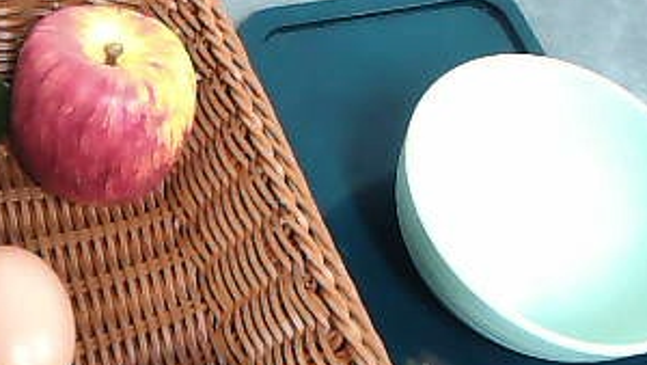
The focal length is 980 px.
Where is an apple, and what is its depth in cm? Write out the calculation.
Position in the image: (104, 91)
Edges: (103, 7), (103, 201)
Apparent size = 201 - 7 = 194 px
True size ≈ 7.4 cm
Distance = focal length * true size / apparent size = 980 * 7.4 / 194 = 37.4 cm
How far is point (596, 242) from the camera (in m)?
0.448
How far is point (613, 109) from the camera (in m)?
0.447
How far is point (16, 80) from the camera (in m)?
0.366
